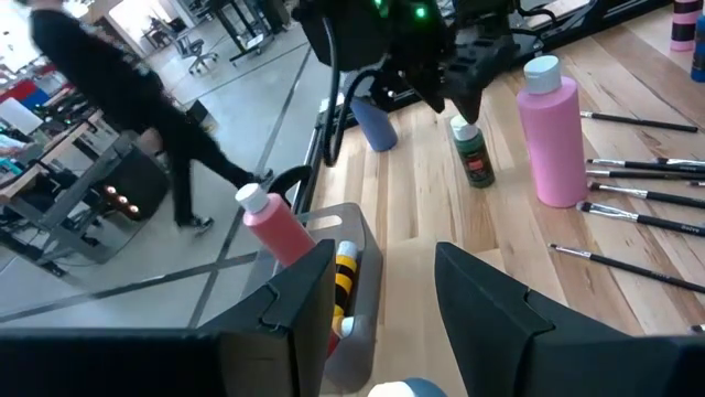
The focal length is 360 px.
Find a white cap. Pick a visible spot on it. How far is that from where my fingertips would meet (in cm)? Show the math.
Where the fingertips would meet: pixel (387, 264), depth ≈ 11.0 cm
White cap: pixel (542, 70), depth ≈ 30.0 cm
Ahead = object depth - fingertip depth = 30.0 - 11.0 = 19.0 cm
Right of the fingertips ≈ 14.9 cm
Down from the fingertips ≈ -13.0 cm
Total distance = √(ahead² + right² + down²) = √(19.0² + 14.9² + (-13.0)²) = 27.4 cm
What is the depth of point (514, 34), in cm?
63.2
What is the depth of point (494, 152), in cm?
49.7
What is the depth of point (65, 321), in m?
2.550
